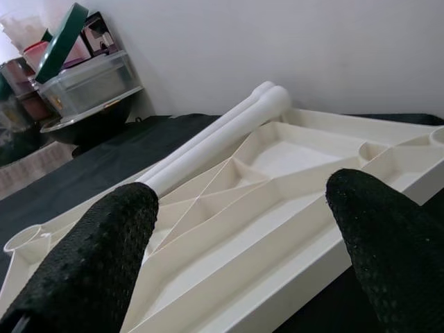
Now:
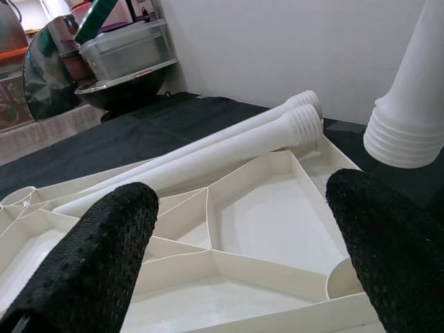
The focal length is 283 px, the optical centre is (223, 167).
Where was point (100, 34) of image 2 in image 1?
[63, 70]
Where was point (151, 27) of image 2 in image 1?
[113, 59]
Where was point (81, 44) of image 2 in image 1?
[42, 83]
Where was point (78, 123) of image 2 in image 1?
[45, 164]
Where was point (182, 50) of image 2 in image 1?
[145, 77]
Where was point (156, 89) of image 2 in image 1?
[124, 118]
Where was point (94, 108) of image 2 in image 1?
[61, 146]
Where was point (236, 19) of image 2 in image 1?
[200, 40]
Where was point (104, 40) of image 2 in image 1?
[68, 76]
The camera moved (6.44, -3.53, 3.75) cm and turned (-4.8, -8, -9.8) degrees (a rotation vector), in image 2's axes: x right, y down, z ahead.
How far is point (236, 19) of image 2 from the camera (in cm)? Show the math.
In image 1: (200, 40)
Lens distortion: small
Corrected for the turn = (200, 40) rotated by (4.8, 8, 9.8) degrees = (264, 11)
Shift in x = 264 − 236 = 28 px
Pixels from centre = 264 − 223 = 41 px
Depth = (focal length × move right − pixels from centre × move ahead) ÷ shift = (283 × 6.44 − 41 × 3.75) ÷ 28 = (1822.52 − 153.75) ÷ 28 = 1668.77 ÷ 28 = 59.6 cm
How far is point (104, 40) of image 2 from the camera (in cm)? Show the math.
In image 1: (68, 76)
Lens distortion: small
Corrected for the turn = (68, 76) rotated by (4.8, 8, 9.8) degrees = (130, 34)
Shift in x = 130 − 104 = 26 px
Pixels from centre = 130 − 223 = -93 px
Depth = (focal length × move right − pixels from centre × move ahead) ÷ shift = (283 × 6.44 − (-93) × 3.75) ÷ 26 = (1822.52 − (-348.75)) ÷ 26 = 2171.27 ÷ 26 = 83.5 cm
